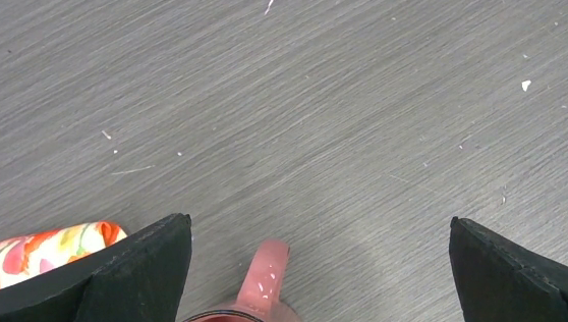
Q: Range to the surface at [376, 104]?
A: 37.6 cm
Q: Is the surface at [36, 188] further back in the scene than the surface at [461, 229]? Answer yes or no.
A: Yes
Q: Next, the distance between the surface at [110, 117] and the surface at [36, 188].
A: 8.5 cm
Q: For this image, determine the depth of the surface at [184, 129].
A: 38.9 cm
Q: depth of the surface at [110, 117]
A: 39.8 cm
